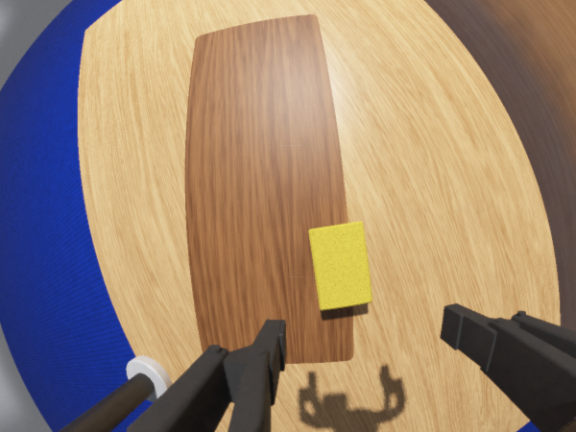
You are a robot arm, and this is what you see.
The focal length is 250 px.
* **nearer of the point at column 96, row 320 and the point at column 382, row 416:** The point at column 382, row 416.
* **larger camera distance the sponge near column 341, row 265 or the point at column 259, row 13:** The point at column 259, row 13.
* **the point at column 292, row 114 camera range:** 0.312 m.
